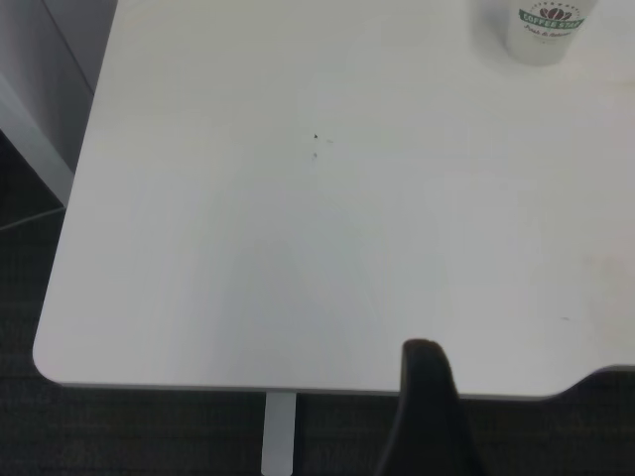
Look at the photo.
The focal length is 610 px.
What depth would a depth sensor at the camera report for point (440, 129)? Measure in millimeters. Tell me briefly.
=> In camera coordinates, point (440, 129) has a depth of 570 millimetres.
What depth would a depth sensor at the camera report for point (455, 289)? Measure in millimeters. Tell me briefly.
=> In camera coordinates, point (455, 289) has a depth of 499 millimetres.
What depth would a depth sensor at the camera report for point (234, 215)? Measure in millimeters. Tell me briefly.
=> In camera coordinates, point (234, 215) has a depth of 537 millimetres.
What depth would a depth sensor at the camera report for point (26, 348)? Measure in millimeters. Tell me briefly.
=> In camera coordinates, point (26, 348) has a depth of 1431 millimetres.
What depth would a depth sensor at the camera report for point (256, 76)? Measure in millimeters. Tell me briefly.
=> In camera coordinates, point (256, 76) has a depth of 607 millimetres.
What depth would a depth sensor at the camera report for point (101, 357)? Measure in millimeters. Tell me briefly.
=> In camera coordinates, point (101, 357) has a depth of 486 millimetres.
